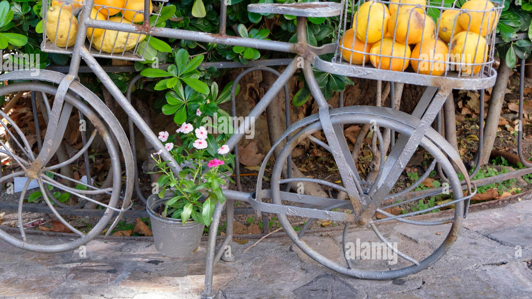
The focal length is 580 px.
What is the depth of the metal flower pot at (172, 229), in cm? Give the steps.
Opposite edges: (168, 192), (167, 256)
Real span ≈ 32.4 cm
Apparent span = √((168 − 167)² + (256 − 192)²) = 64 px
Distance = focal length × real span / apparent span = 580 × 32.4 / 64 = 293.6 cm
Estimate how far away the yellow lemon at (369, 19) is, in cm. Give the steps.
Opposite edges: (372, 0), (372, 43)
Real span ≈ 17.0 cm
Apparent span = 43 − 0 = 43 px
Distance = focal length × real span / apparent span = 580 × 17.0 / 43 = 229.3 cm
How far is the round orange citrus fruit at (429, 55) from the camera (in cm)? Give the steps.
Opposite edges: (410, 57), (447, 57)
Real span ≈ 14.1 cm
Apparent span = 447 − 410 = 37 px
Distance = focal length × real span / apparent span = 580 × 14.1 / 37 = 221.0 cm
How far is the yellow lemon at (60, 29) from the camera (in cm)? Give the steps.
Opposite edges: (59, 6), (60, 47)
Real span ≈ 18.4 cm
Apparent span = √((60 − 59)² + (47 − 6)²) = 41 px
Distance = focal length × real span / apparent span = 580 × 18.4 / 41 = 260.3 cm
